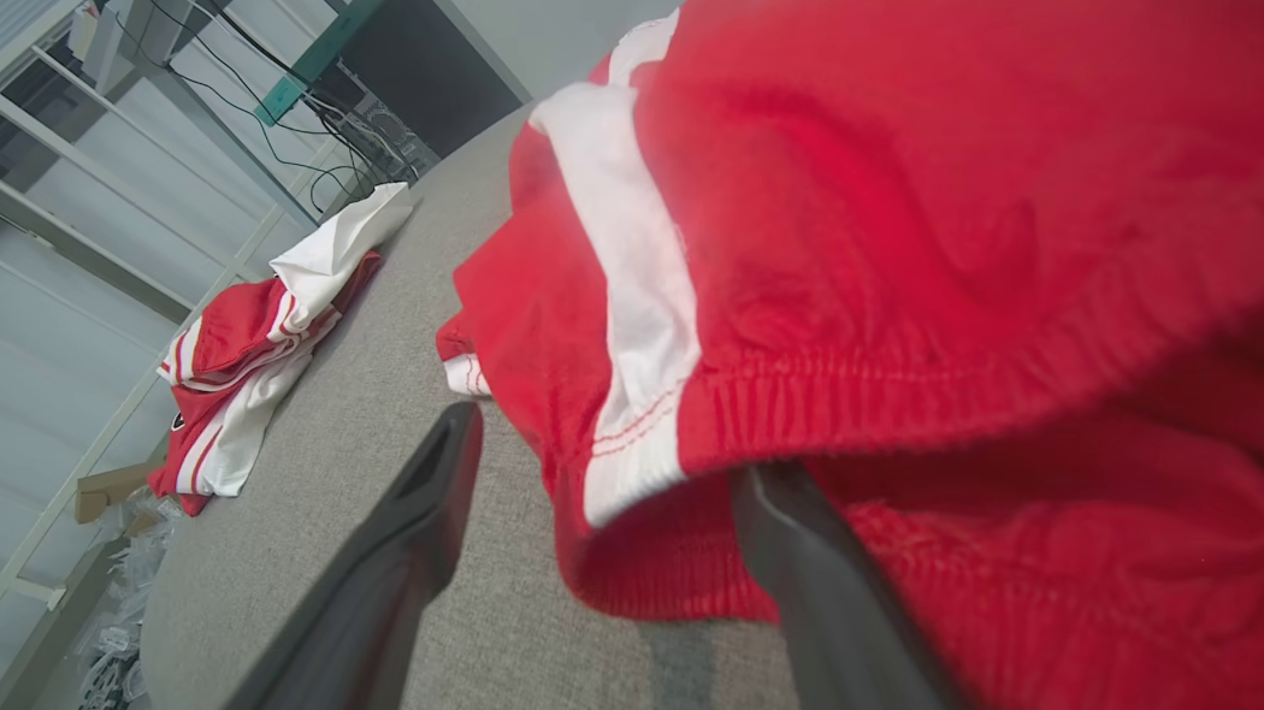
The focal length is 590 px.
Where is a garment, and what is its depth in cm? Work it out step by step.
Position in the image: (238, 356)
Opposite edges: (215, 298), (310, 357)
Apparent size = √((310 − 215)² + (357 − 298)²) = 112 px
Physical size ≈ 6.9 cm
Distance = focal length × physical size ÷ apparent size = 590 × 6.9 ÷ 112 = 36.3 cm
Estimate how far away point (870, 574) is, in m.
0.069
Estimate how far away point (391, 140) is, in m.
1.304
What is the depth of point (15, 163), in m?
1.551
